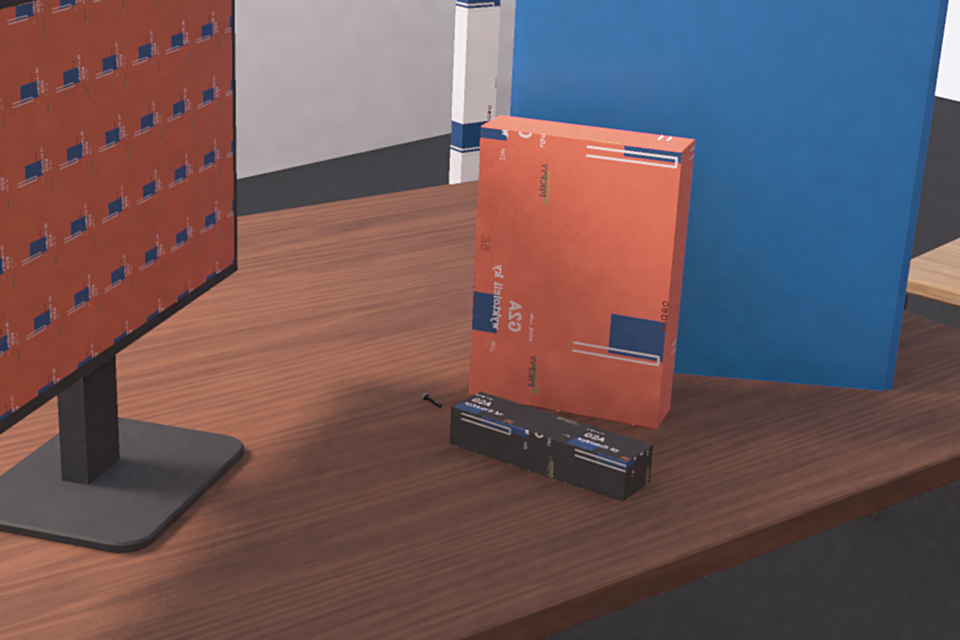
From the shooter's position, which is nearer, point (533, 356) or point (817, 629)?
point (533, 356)

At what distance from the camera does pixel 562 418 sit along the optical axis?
1407 mm

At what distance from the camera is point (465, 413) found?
1.414 metres

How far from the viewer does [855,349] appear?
5.232 feet

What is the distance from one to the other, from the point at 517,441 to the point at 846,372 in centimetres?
41.4

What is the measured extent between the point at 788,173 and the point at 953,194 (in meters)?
3.620

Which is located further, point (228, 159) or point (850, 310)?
point (850, 310)

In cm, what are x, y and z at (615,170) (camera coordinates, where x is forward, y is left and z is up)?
(142.0, -12.5, 13.8)

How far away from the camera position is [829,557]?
2.621 metres

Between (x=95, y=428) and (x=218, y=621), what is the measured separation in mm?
254

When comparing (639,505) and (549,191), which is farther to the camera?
(549,191)

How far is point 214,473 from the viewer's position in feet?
4.375

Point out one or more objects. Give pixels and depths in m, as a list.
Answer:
- box (579, 267): 1.463 m

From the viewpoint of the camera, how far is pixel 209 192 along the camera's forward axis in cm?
143.1

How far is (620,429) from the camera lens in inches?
58.42

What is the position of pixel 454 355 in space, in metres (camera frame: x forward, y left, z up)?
(1.647, 0.027, -0.038)

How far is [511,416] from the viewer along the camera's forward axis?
1.406 meters

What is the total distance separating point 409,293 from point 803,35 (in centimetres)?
57.6
